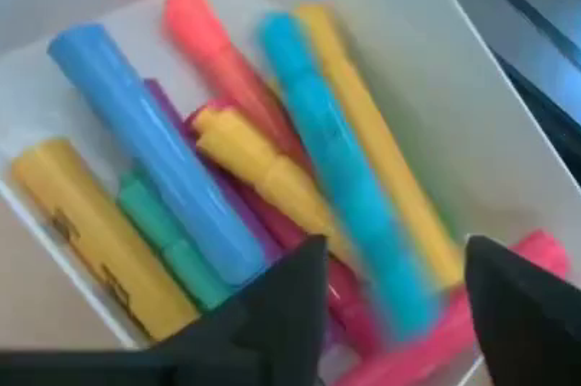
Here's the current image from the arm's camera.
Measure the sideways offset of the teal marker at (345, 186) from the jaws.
The off-center distance of the teal marker at (345, 186) from the gripper centerline is 1.5 centimeters to the left.

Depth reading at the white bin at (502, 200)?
The z-distance from the camera to the white bin at (502, 200) is 18.3 centimeters.

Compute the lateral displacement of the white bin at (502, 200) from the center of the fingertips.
The side offset from the fingertips to the white bin at (502, 200) works out to 4.6 centimeters to the right.

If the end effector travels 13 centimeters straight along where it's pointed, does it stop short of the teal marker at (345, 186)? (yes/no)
no

